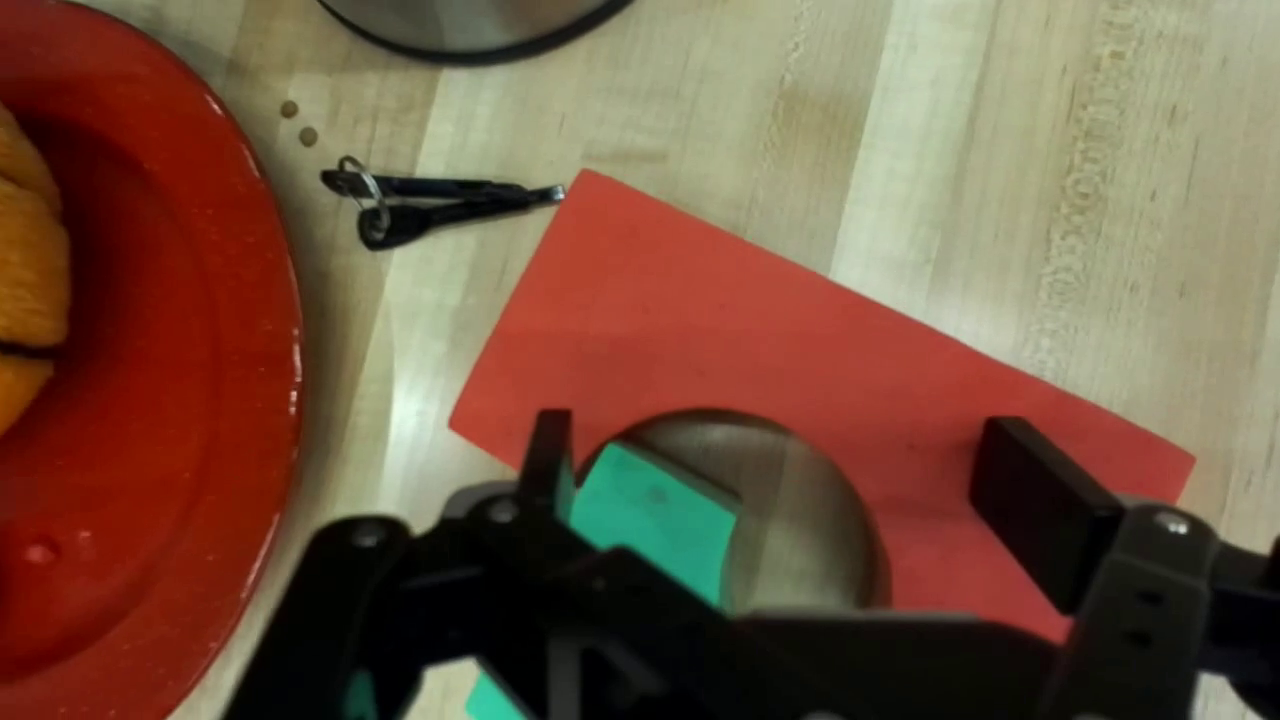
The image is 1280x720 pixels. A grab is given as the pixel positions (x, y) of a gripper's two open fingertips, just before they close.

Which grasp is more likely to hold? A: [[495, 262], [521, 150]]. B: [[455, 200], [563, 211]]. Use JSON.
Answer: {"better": "A", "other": "finger_hits_object"}

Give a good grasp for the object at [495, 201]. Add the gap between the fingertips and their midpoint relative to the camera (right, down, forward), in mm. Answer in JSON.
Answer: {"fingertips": [[381, 280], [429, 128]], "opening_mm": 50, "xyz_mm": [-74, -49, 232]}

